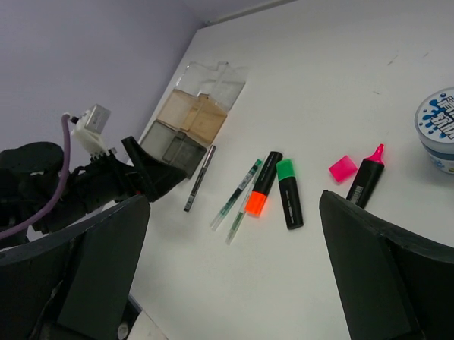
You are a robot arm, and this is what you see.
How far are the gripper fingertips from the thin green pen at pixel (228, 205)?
36.5 centimetres
